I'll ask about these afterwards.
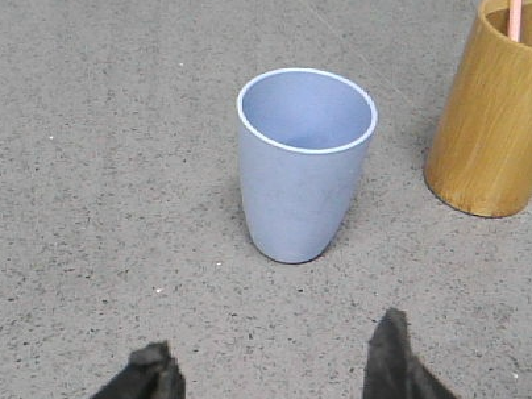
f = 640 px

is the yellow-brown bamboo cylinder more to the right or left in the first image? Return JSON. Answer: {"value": "right"}
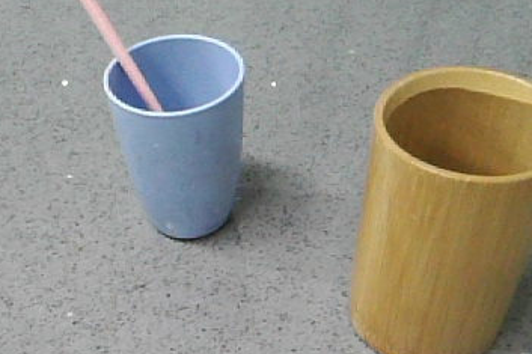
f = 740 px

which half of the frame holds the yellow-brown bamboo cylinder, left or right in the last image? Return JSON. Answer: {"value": "right"}
